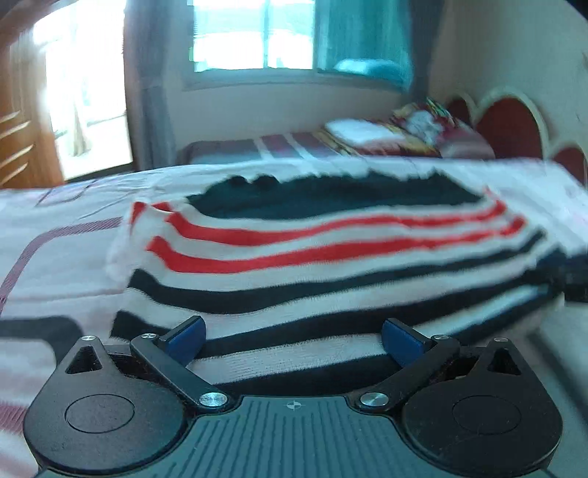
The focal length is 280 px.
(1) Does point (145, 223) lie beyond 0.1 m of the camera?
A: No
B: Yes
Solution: B
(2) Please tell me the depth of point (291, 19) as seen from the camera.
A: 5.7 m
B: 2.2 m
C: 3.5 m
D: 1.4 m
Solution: D
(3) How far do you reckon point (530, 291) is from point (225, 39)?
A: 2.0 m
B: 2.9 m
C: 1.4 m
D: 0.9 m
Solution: A
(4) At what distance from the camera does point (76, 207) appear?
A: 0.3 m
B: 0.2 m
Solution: A
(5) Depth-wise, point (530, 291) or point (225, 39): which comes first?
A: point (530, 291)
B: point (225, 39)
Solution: A
